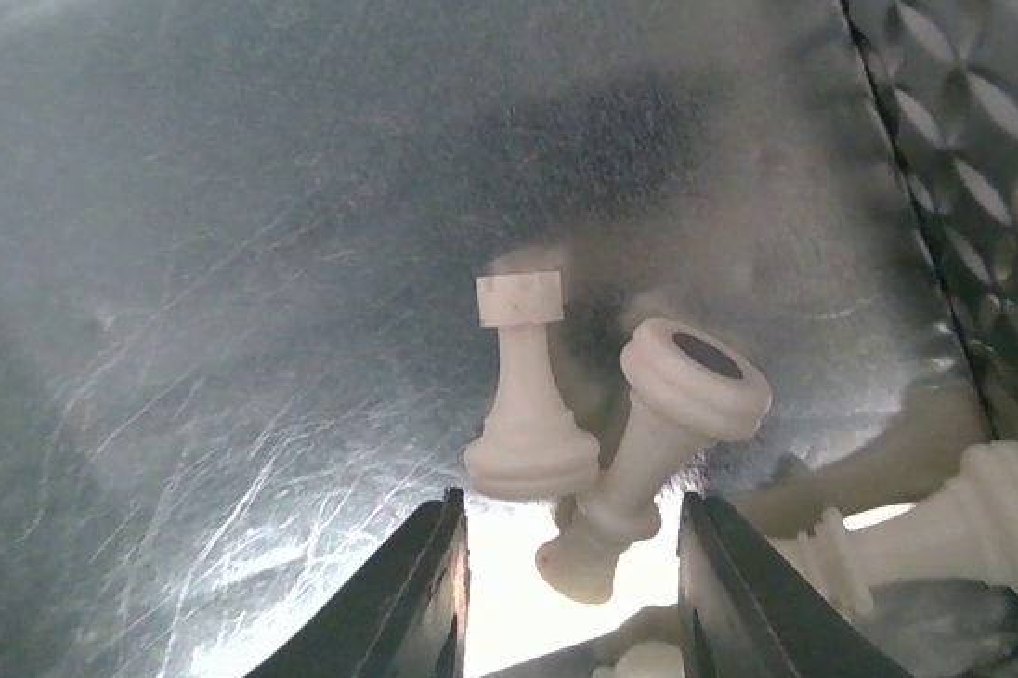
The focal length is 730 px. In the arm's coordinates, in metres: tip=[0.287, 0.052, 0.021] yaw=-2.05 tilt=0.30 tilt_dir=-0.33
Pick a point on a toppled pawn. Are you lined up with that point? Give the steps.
Toppled pawn: at (697, 394)
Spot straight below the gripper: (574, 512)
Gap right in the picture ~ 0.015 m
Gap up in the picture ~ 0.020 m
Picture right, in the arm's axes = (cos(yaw), sin(yaw)) = (cos(-2.05), sin(-2.05)) = (-0.461, -0.887)
Picture up, in the arm's axes = (-sin(yaw), cos(yaw)) = (0.887, -0.461)
Move = gap right * picture right + gap up * picture up = 0.015 * (-0.461, -0.887) + 0.020 * (0.887, -0.461) = (0.011, -0.023) m
Goal = tip + move = (0.287, 0.052) + (0.011, -0.023) = (0.298, 0.029) m
Distance to move = sqrt(0.011**2 + (-0.023)**2) = 0.025 m
Lined up (within 0.02 m)? 0.025 >= 0.02, so no
